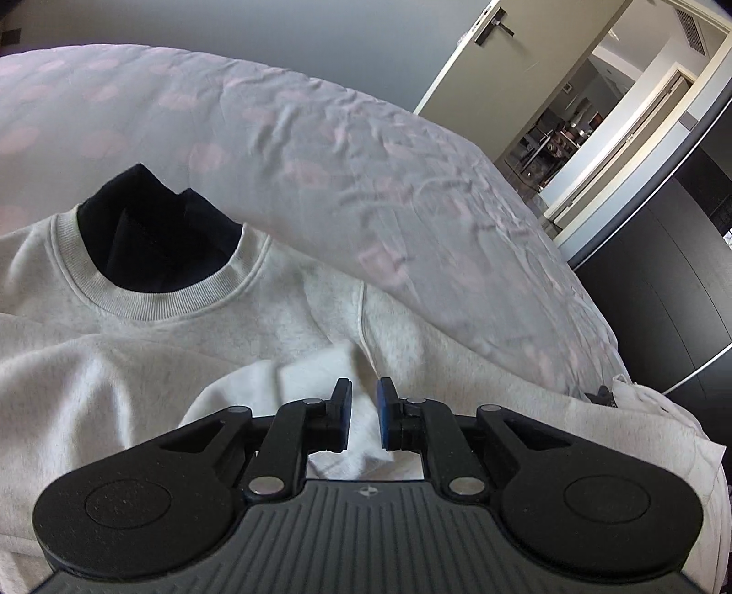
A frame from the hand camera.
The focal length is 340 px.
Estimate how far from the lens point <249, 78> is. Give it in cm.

roughly 60 centimetres

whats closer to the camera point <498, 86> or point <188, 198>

point <188, 198>

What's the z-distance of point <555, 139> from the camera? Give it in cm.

roughly 334 centimetres

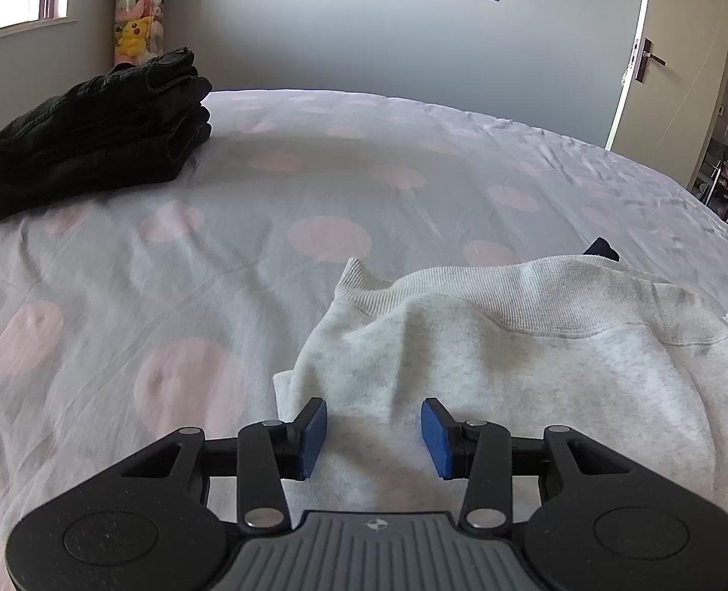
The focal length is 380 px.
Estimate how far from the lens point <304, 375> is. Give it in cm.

roughly 16 centimetres

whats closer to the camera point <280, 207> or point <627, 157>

point <280, 207>

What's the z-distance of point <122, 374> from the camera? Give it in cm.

roughly 19 centimetres

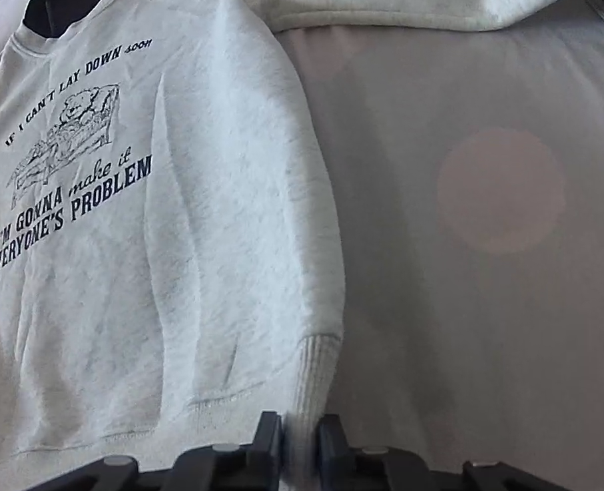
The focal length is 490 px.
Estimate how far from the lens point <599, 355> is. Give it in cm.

roughly 19 centimetres

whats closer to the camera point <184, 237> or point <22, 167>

point <184, 237>

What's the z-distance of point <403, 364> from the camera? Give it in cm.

roughly 23 centimetres

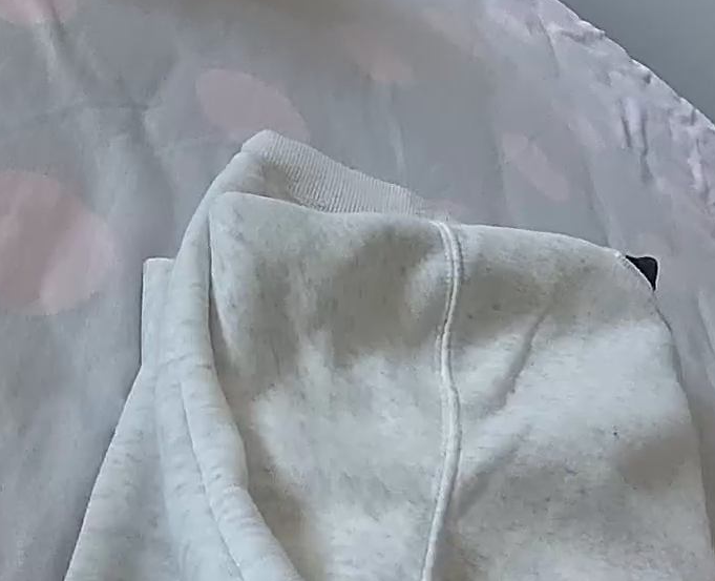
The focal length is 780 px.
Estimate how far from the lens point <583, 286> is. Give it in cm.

roughly 36 centimetres

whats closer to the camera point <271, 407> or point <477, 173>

point <271, 407>

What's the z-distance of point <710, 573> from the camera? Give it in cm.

roughly 29 centimetres

